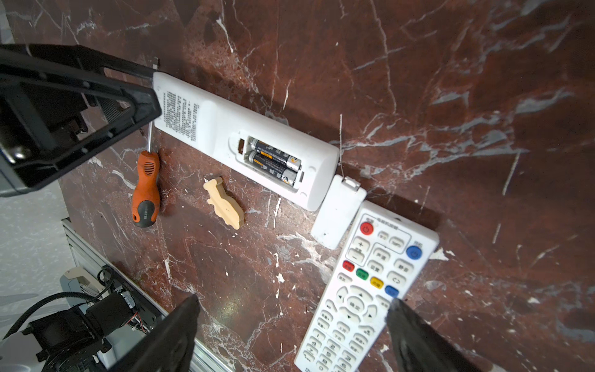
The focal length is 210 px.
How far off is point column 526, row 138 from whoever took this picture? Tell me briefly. Looks like 10.6 cm.
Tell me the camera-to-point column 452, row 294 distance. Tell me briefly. Estimated at 14.4 cm.
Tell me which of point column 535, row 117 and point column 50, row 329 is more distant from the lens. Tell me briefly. It would be point column 50, row 329.
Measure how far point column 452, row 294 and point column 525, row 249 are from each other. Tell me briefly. roughly 4.9 cm
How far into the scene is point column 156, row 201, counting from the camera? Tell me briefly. I'd say 27.8 cm.
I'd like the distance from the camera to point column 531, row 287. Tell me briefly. Point column 531, row 287 sits about 12.2 cm away.
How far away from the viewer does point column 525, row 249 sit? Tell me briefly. That's 11.8 cm.
